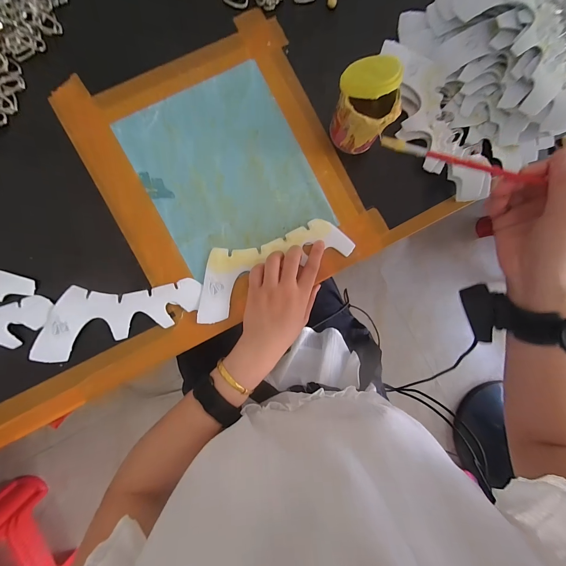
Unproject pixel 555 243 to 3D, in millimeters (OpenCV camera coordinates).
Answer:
(243, -36, 243)

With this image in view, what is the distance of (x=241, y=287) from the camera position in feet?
1.159

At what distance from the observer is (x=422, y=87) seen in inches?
14.25

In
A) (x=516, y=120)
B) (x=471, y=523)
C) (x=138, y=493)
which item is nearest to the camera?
(x=471, y=523)

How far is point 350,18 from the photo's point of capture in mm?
541

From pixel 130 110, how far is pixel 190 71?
95mm

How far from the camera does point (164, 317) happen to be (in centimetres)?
34.0

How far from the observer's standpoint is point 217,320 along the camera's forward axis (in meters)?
0.348

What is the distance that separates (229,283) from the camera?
349 millimetres

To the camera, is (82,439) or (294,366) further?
(82,439)

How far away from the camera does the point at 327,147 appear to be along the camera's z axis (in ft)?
1.224

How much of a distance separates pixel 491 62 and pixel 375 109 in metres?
0.156

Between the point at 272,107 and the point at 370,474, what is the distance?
418 mm

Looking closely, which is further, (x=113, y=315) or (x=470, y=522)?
(x=113, y=315)

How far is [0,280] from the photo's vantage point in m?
0.325

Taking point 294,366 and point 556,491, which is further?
point 294,366

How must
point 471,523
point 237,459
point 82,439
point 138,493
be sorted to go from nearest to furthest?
point 471,523, point 237,459, point 138,493, point 82,439

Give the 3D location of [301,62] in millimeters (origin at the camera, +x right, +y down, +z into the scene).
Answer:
(40, -481, 596)

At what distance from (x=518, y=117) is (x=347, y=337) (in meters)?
0.407

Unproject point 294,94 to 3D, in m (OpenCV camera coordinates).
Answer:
(0.015, -0.255, 0.370)

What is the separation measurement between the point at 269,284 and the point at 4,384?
70.3cm

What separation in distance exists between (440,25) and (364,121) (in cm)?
19.9

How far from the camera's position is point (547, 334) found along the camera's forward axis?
26.6 centimetres
